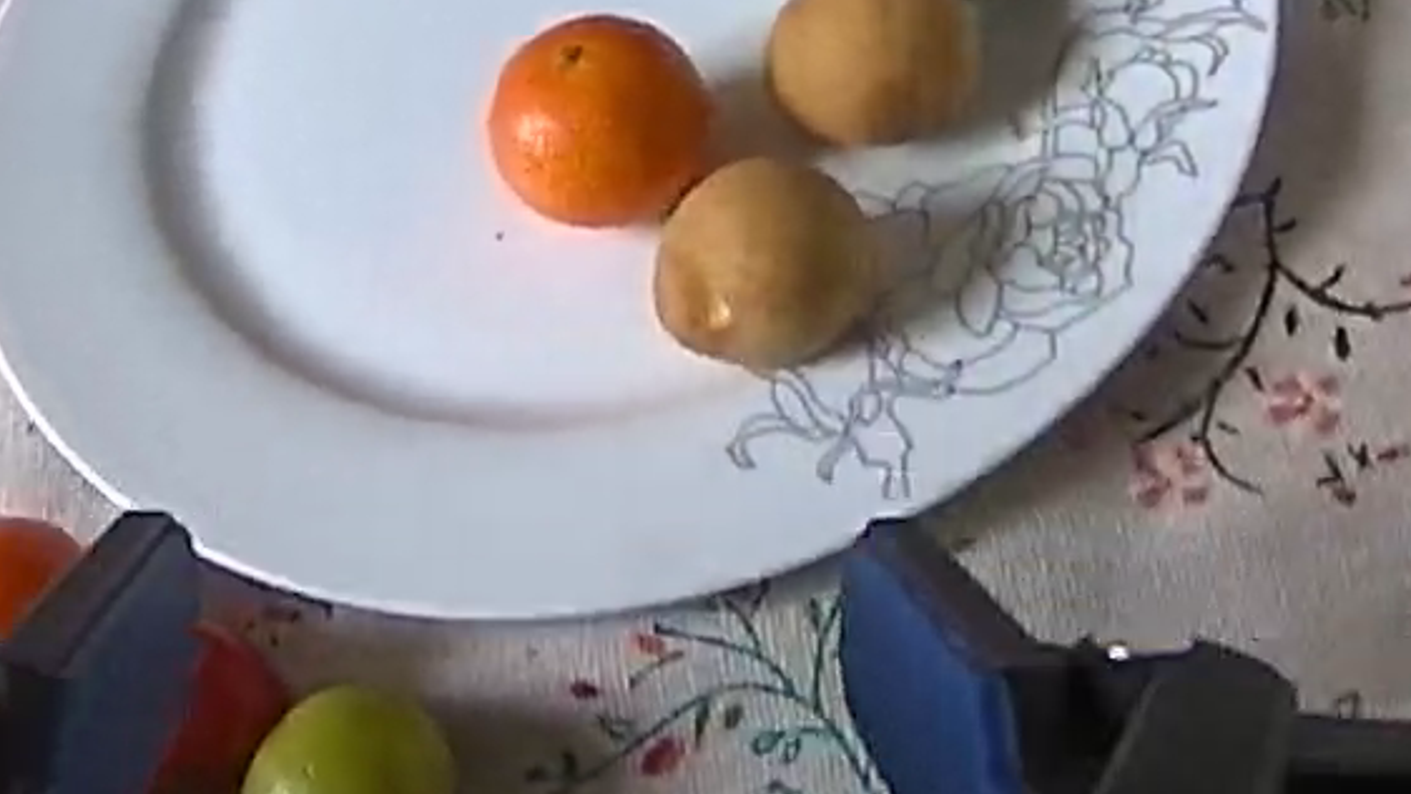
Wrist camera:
Suppose a robot labels objects in order along a horizontal pass, and the oval green fruit near x=347, y=792 gets a later label than the orange near x=598, y=121. Did it start at the left or right? right
To bring the oval green fruit near x=347, y=792 toward the orange near x=598, y=121, should the gripper drag it rightward in the image? yes
If only a small patch of counter is free, is the orange near x=598, y=121 the worse one to put there rather than the white plate near x=262, y=292? no
Cropping away the lower part of the picture bit by bit, which of the orange near x=598, y=121 or the oval green fruit near x=347, y=792 is the last to remain? the orange
Hit the white plate near x=262, y=292 sideways toward the nearest side edge of the frame. Which way is that, right or left? left
A caption banner slides in from one edge of the photo. From which edge, bottom or top, must it come to cover the oval green fruit near x=347, y=792 before the orange near x=598, y=121? bottom
